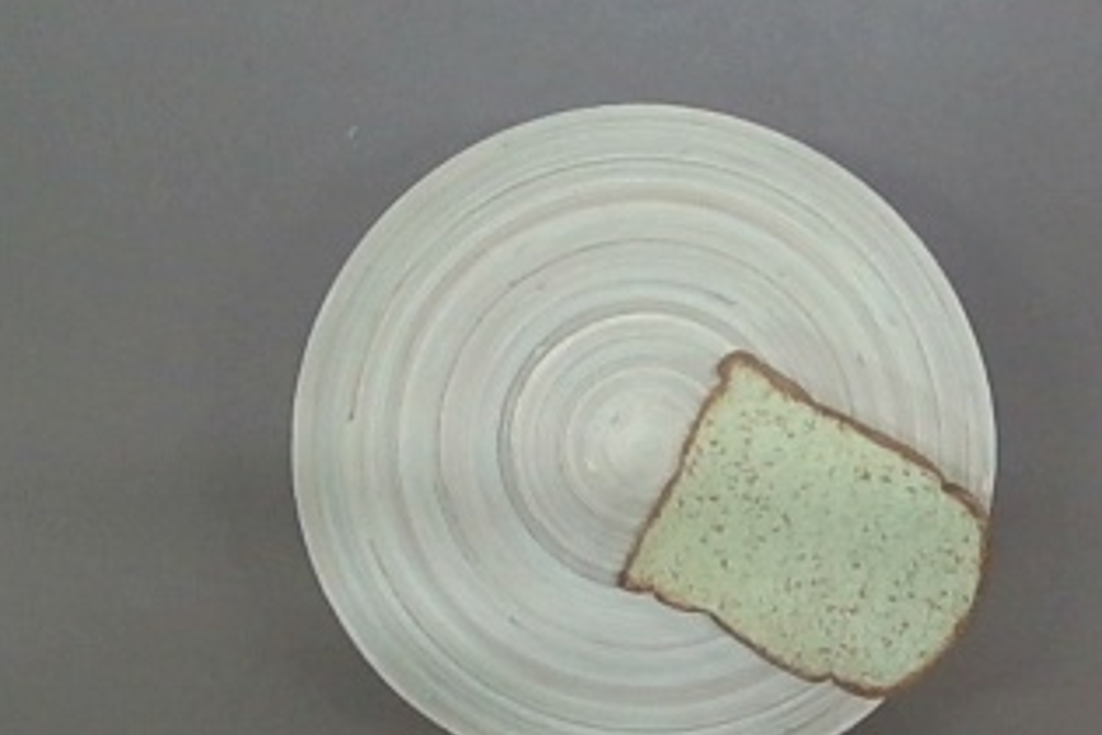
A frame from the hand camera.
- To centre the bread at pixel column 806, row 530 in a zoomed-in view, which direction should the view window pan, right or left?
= right
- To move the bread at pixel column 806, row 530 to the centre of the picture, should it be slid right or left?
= left
